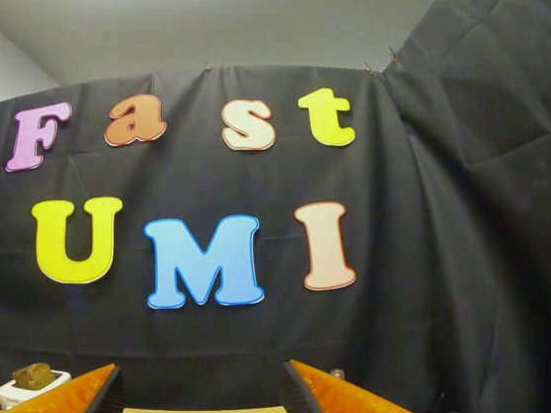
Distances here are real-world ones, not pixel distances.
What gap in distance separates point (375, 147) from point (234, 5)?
1762mm

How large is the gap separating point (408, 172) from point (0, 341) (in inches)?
62.04

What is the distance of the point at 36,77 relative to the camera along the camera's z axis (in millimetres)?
2082

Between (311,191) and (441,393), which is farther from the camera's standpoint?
(311,191)

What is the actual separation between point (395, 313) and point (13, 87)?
312.0cm

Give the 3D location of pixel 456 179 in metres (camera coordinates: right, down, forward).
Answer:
(0.589, -0.110, 0.898)

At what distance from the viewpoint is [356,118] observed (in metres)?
1.18

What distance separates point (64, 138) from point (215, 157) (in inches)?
22.87

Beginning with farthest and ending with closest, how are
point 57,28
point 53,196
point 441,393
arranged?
point 57,28, point 53,196, point 441,393

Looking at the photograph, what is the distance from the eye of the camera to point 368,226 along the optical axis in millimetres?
1016

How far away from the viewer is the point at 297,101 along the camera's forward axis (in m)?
1.17

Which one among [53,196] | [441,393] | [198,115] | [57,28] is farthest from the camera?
[57,28]

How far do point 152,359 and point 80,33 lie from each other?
2.79 metres

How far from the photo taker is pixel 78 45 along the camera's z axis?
6.747 feet

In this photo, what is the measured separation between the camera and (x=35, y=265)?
0.79 m

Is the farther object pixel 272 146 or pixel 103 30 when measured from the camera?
pixel 103 30

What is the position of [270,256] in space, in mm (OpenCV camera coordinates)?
(-13, 168, 938)

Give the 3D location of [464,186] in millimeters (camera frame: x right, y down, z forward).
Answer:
(595, -84, 858)

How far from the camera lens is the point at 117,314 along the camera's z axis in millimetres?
803

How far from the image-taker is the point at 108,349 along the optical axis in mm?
760

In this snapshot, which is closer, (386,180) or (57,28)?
(386,180)

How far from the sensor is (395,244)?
96.7cm

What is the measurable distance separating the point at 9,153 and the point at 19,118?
18.6 cm
